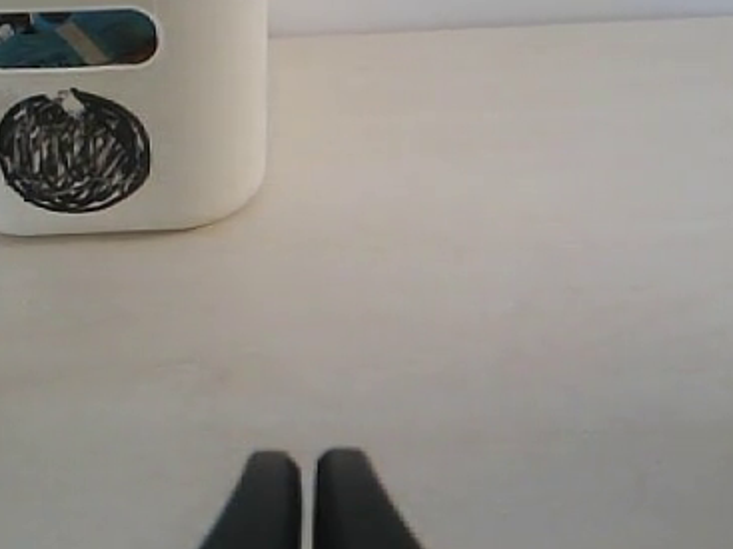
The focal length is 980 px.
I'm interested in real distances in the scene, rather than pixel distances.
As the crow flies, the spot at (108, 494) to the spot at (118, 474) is 9 mm.
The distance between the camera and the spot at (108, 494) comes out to 348 mm.
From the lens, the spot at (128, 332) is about 417 mm away.
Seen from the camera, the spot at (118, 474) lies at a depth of 355 mm.
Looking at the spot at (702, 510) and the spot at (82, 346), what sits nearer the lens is the spot at (702, 510).
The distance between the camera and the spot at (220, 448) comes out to 366 mm.
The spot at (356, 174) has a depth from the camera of 522 mm.
